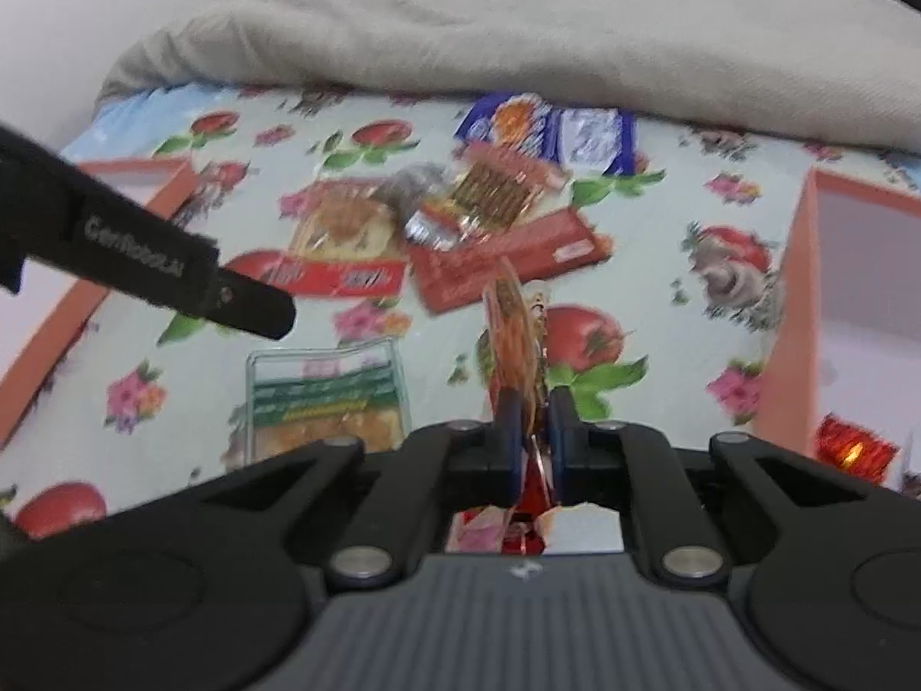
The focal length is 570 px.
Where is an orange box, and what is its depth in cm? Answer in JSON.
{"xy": [910, 296], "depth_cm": 34.6}
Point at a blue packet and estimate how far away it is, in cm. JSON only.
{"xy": [593, 142], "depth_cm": 55.8}
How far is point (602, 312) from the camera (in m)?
0.395
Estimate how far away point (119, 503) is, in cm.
24.8
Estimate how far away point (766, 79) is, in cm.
59.5
